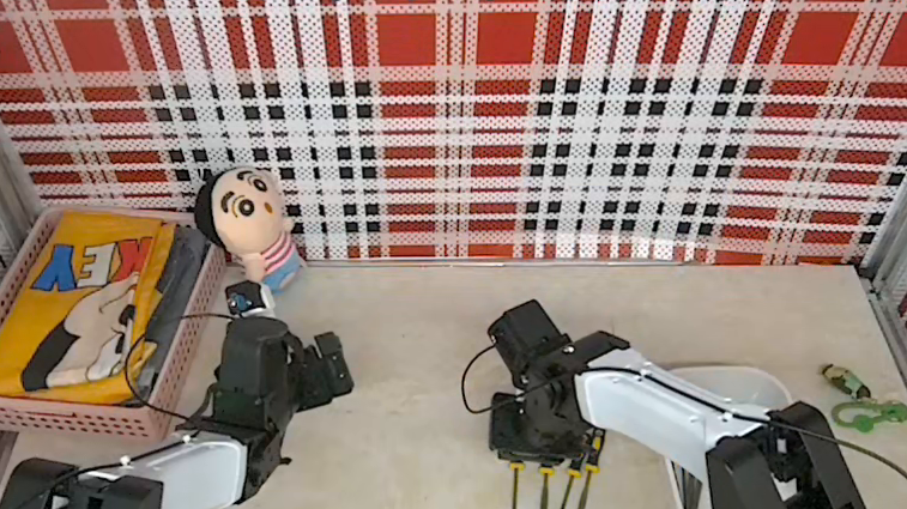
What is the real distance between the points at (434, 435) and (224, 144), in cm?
46.6
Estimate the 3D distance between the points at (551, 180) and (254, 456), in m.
0.637
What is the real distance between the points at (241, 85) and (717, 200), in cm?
65.7
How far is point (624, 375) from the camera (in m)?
0.734
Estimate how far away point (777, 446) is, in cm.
63.6
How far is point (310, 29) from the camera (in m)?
1.002
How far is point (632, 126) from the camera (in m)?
1.125
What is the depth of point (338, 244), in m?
1.287
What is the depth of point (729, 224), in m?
1.241
